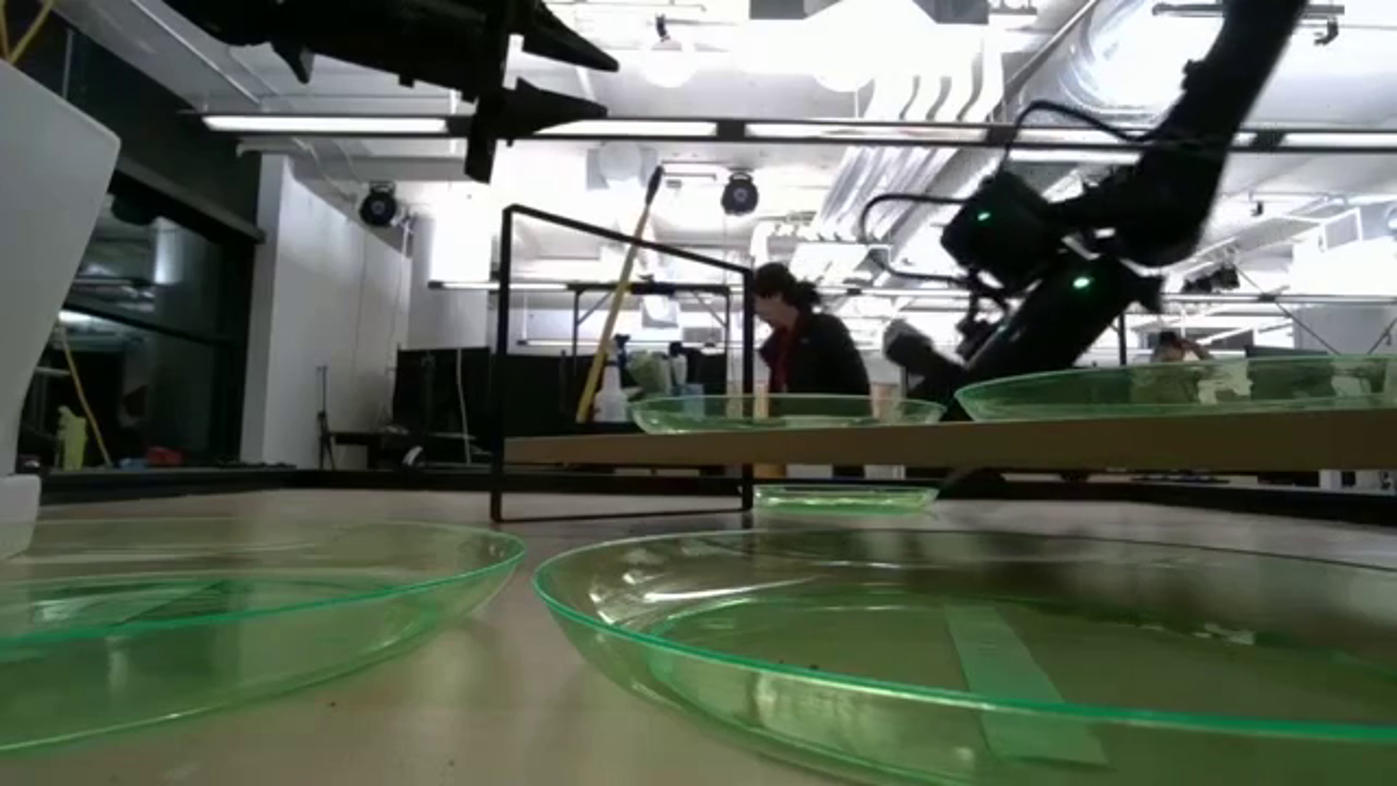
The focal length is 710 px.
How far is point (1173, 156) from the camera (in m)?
0.454
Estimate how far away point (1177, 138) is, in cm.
45.9
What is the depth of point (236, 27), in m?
0.462
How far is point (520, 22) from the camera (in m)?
0.484
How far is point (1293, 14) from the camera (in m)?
0.438
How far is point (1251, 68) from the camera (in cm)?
44.5
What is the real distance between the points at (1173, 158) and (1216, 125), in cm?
3.4
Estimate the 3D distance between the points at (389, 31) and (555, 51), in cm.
10.7
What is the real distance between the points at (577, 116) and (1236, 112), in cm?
44.2
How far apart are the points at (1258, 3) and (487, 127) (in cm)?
51.9
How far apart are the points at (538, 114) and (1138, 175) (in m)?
0.415
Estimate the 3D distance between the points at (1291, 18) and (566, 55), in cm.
46.2
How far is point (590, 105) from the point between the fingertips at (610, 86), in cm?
2.1
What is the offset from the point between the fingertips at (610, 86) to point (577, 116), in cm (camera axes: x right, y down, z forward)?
-2.5, 2.2, 0.3
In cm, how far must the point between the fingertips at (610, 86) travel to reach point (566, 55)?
4.8
